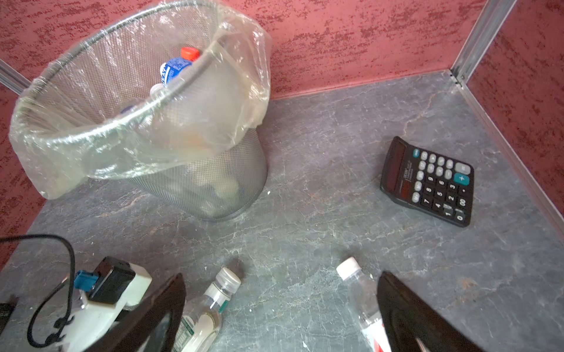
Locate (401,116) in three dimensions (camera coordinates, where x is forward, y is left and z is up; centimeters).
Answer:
(45.5, -28.2, 11.6)

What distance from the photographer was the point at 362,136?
451 mm

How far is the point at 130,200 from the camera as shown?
1.641ft

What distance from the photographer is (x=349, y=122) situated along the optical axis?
47.8 cm

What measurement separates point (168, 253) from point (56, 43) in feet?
1.846

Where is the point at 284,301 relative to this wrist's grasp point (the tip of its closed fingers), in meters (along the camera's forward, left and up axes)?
(0.229, -0.011, -0.149)

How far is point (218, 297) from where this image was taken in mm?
309

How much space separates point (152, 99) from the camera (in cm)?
17.5

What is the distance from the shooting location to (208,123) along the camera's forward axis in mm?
214

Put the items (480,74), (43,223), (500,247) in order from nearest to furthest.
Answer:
(500,247), (480,74), (43,223)

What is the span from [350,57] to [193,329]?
60.8cm

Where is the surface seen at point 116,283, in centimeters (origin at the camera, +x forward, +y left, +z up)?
(19.4, 15.9, -10.4)

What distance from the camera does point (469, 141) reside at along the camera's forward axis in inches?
15.40

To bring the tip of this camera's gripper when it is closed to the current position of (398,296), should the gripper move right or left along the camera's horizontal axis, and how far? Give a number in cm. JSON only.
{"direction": "right", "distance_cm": 4.7}

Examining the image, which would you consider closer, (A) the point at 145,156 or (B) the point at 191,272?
(A) the point at 145,156

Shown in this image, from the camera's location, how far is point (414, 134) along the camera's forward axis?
0.425m

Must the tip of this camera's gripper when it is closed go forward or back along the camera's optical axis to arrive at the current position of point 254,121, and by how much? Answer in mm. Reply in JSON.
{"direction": "forward", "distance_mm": 155}

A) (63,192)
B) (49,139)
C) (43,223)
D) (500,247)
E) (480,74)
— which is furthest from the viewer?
(43,223)

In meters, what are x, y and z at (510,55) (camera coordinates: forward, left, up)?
(0.403, -0.472, 0.222)

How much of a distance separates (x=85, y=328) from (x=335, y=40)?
60.2cm

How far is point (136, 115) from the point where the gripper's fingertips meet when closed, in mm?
173

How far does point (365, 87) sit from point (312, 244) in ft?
1.334

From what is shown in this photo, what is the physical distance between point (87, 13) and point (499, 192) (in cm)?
87.7

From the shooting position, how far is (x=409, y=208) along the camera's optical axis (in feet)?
1.139

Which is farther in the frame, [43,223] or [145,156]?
[43,223]

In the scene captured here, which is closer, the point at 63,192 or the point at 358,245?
the point at 63,192

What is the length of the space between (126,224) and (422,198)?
619mm
